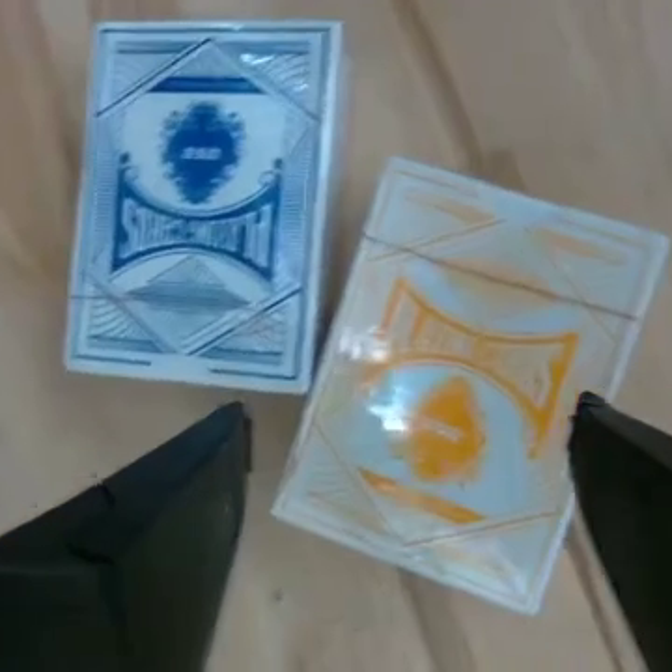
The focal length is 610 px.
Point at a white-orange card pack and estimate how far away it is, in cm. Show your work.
Pixel: (497, 299)
Edges: (407, 568), (531, 197)
Size in pixels = sqrt((531 - 407)^2 + (568 - 197)^2) = 391 px
Physical size: about 9.0 cm
Distance = focal length * physical size / size in pixels = 610 * 9.0 / 391 = 14.0 cm
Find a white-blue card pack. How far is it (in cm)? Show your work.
Pixel: (213, 94)
Edges: (81, 186), (329, 209)
Size in pixels = sqrt((329 - 81)^2 + (209 - 186)^2) = 249 px
Physical size: about 6.5 cm
Distance = focal length * physical size / size in pixels = 610 * 6.5 / 249 = 15.9 cm
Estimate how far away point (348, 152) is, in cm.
16.3
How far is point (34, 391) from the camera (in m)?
0.18
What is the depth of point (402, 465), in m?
0.14
